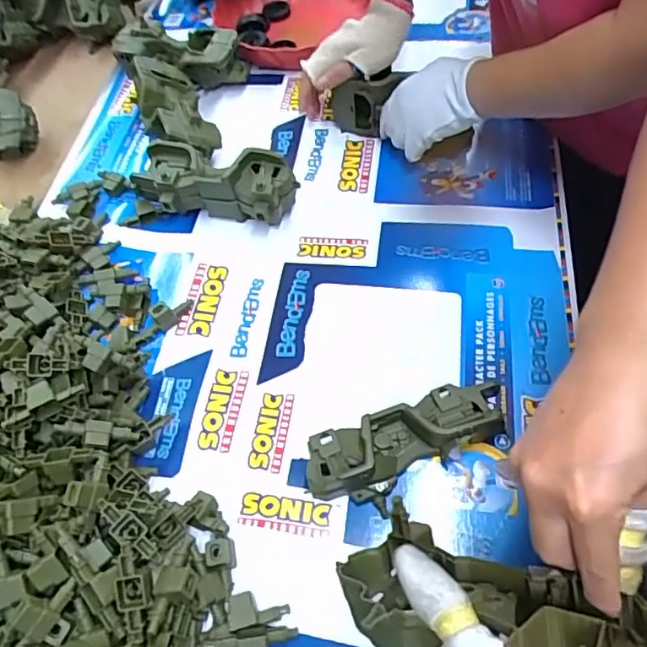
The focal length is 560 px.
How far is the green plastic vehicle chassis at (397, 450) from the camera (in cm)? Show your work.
Opposite edges: (309, 492), (502, 416)
Actual size ~ 17.9 cm
Size in the image = sqrt((502 - 309)**2 + (492 - 416)**2) = 207 px
Depth = focal length * actual size / size in the image = 560 * 17.9 / 207 = 48.4 cm
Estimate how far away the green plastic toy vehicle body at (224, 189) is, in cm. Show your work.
Opposite edges: (129, 178), (299, 186)
Actual size ~ 19.3 cm
Size in the image = sqrt((299 - 129)**2 + (186 - 178)**2) = 170 px
Depth = focal length * actual size / size in the image = 560 * 19.3 / 170 = 63.6 cm
